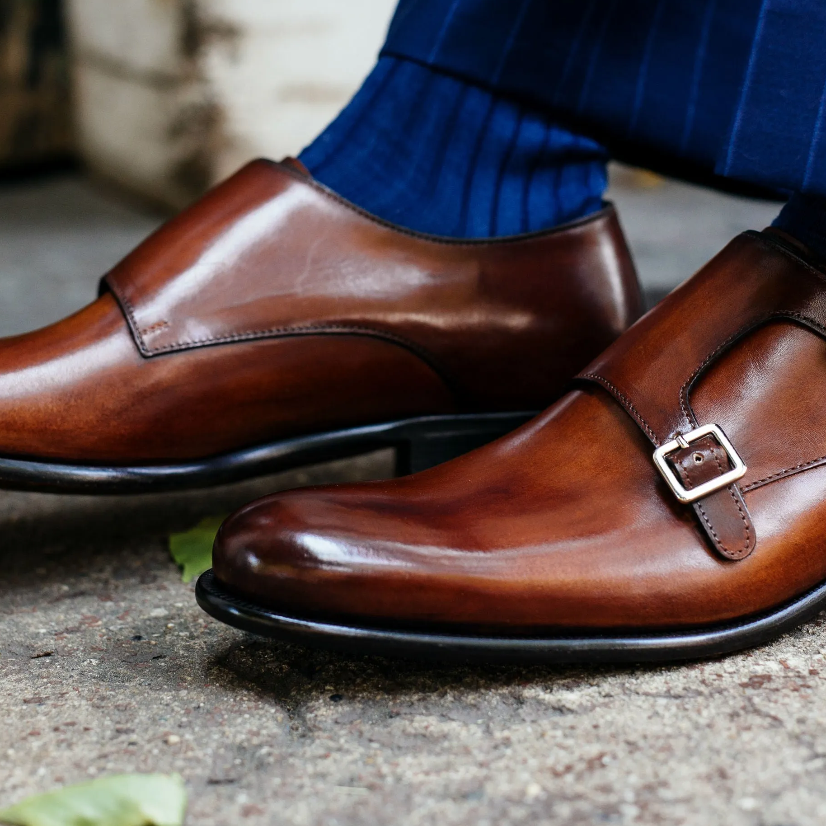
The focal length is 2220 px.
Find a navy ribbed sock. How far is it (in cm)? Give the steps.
Position in the image: (457, 159)
Opposite edges: (323, 130), (605, 184)
Apparent size = sqrt((605 - 323)^2 + (184 - 130)^2) = 287 px
Real size ≈ 10.0 cm
Depth = focal length * real size / apparent size = 2220 * 10.0 / 287 = 77.4 cm
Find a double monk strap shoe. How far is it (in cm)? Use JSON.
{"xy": [214, 356], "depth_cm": 70.7}
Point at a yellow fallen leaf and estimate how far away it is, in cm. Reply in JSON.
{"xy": [104, 806], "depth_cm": 57.3}
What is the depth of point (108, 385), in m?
0.694
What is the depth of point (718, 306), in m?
0.660
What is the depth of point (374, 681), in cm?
63.9
